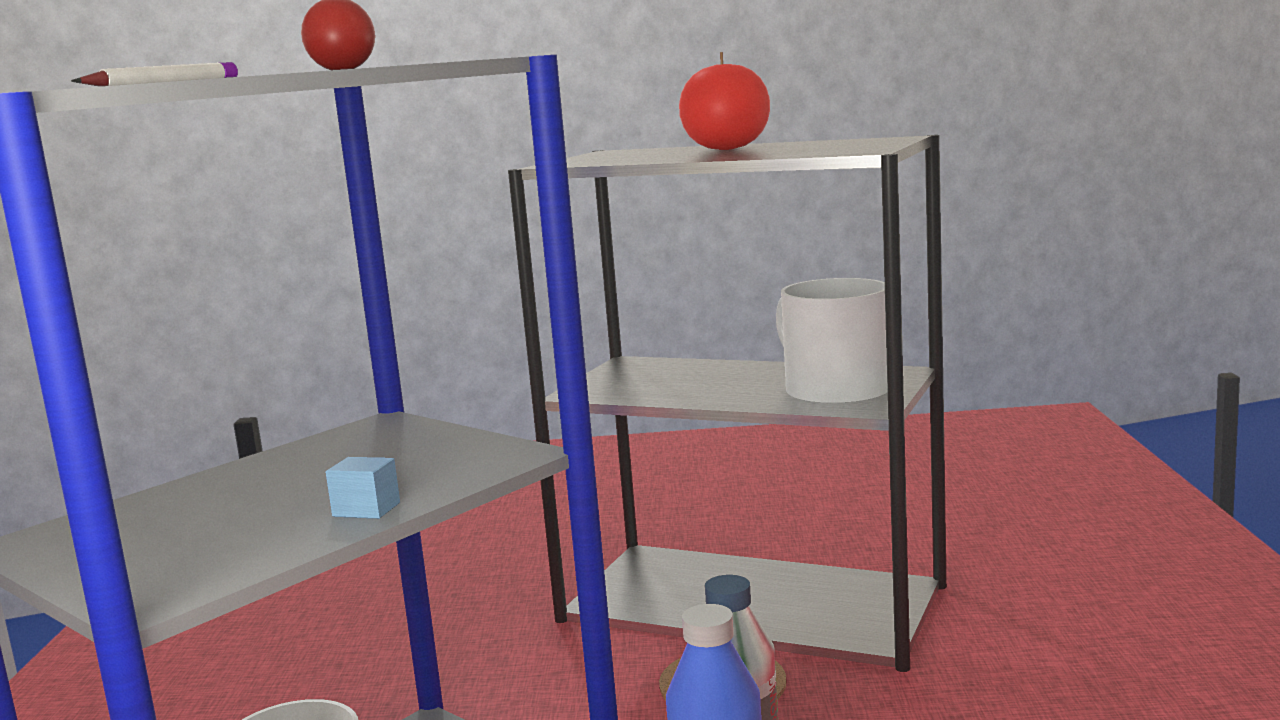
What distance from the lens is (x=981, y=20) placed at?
3726 mm

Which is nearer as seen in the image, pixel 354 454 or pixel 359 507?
pixel 359 507

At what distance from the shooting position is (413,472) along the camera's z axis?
0.746 meters

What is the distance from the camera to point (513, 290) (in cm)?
351.9

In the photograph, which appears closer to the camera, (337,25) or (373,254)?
(337,25)

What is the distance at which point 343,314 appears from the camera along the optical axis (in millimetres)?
3403

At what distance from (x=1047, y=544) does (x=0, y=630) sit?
191.9 cm

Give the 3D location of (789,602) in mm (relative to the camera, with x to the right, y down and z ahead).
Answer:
(136, 220, 1078)

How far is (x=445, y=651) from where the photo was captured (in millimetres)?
1057

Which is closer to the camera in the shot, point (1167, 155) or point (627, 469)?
point (627, 469)

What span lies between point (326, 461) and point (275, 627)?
421 mm

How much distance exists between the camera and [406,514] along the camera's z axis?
67.5 cm

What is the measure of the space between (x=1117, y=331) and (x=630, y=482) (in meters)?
3.348

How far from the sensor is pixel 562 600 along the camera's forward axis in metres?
1.089

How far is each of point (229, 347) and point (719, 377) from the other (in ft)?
8.447

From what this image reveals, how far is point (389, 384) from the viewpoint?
878 mm

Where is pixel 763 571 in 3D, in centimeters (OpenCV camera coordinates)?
(11.9, 20.4, 114.6)

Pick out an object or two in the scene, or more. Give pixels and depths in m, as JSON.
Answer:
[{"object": "ball", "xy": [338, 34], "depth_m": 0.687}, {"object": "mug", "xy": [834, 339], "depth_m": 0.959}]
